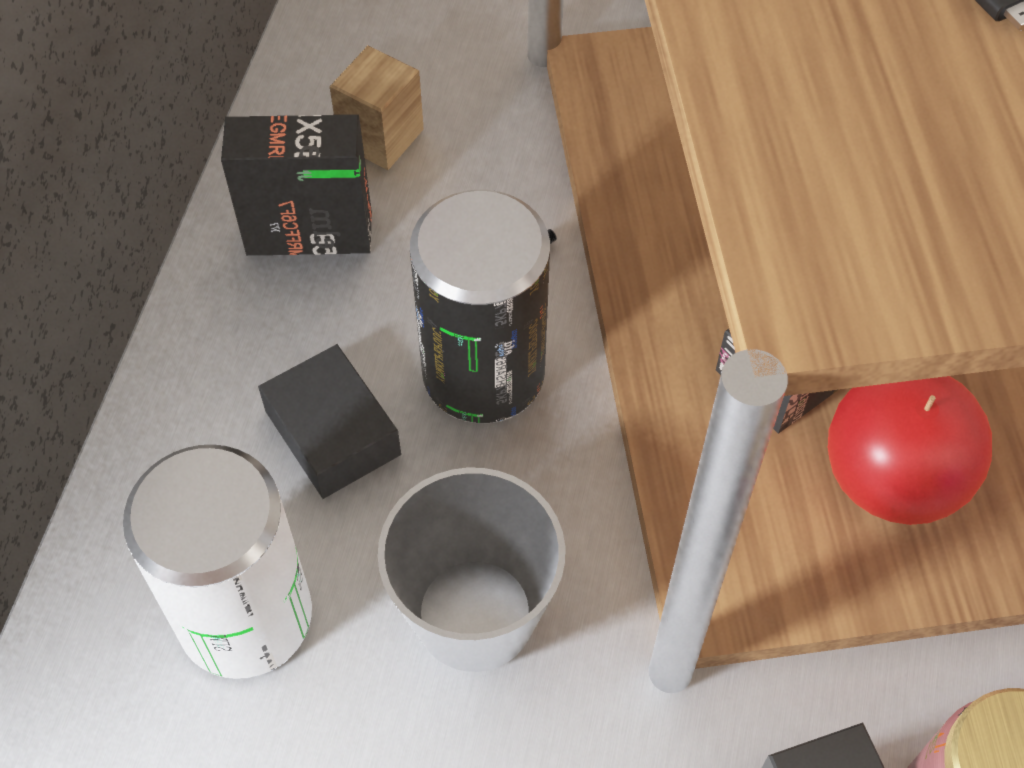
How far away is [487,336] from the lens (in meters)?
0.690

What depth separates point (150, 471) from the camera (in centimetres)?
61.7

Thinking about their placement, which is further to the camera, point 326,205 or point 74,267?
point 74,267

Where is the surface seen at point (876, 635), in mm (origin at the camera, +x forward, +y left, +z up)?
(695, -175, -121)

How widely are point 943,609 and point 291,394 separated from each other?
1.117 feet

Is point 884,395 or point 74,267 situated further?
point 74,267

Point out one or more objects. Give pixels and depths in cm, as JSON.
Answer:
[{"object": "box", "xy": [330, 420], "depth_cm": 73.6}]

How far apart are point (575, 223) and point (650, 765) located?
12.40 inches

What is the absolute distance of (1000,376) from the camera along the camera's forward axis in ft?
2.514

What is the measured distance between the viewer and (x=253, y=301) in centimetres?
80.7

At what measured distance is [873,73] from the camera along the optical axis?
525 mm

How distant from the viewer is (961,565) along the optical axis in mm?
711

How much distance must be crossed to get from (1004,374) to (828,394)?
0.097m

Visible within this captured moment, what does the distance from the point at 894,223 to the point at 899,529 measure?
270 mm

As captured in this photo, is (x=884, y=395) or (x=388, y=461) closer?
(x=884, y=395)

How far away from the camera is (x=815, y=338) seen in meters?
0.467

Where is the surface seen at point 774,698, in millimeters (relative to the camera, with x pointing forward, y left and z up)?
(692, -125, -150)

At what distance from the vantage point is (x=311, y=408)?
2.428 ft
